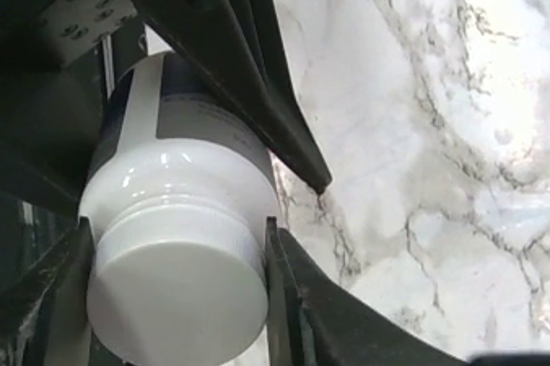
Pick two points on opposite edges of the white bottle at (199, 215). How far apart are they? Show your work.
True size ≈ 4.4 cm
Edges: (82, 203), (266, 222)
Size in the image = √((266 - 82)² + (222 - 203)²) = 185 px
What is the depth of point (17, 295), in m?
0.10
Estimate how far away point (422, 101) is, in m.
0.36
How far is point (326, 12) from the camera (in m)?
0.38
